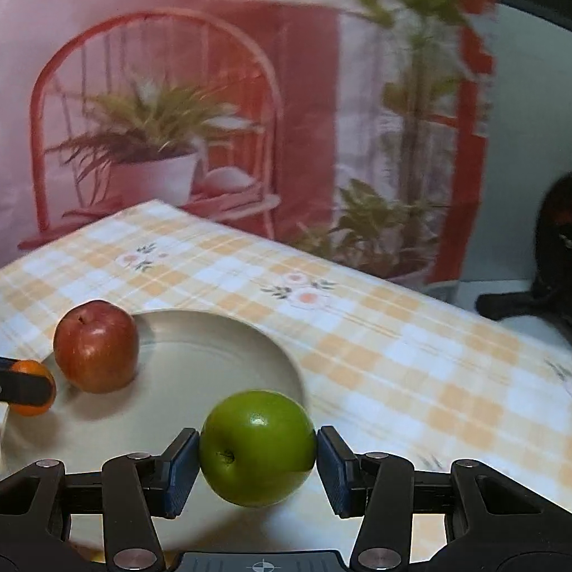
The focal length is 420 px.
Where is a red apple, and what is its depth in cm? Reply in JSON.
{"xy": [96, 345], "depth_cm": 24.6}
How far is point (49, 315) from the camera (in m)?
0.373
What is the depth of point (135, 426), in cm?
25.9
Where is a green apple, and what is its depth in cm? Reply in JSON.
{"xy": [257, 454], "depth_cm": 12.3}
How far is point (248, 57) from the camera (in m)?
0.547
